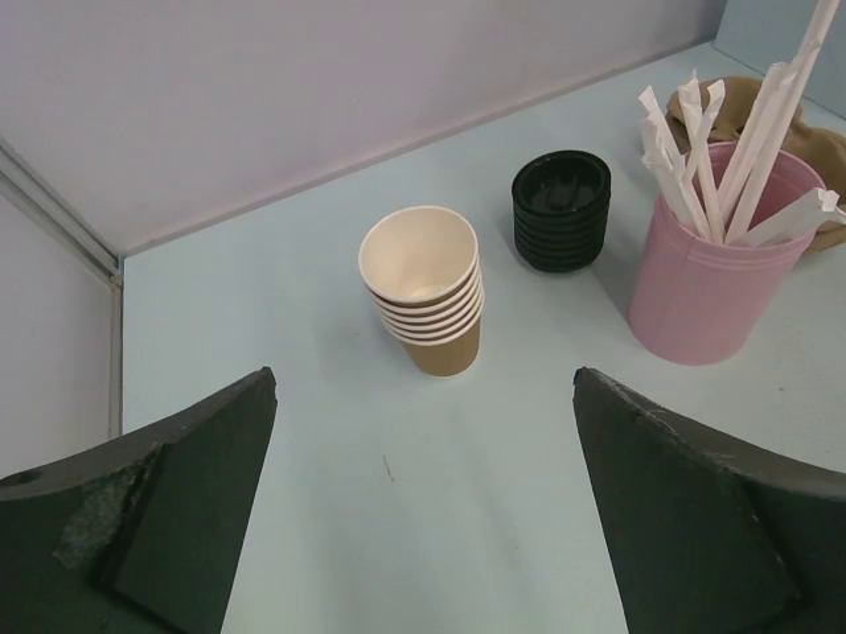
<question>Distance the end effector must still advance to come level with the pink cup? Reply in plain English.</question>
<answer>0.169 m more.</answer>
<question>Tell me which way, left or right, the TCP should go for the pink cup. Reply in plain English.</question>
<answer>Right, no doubt.</answer>
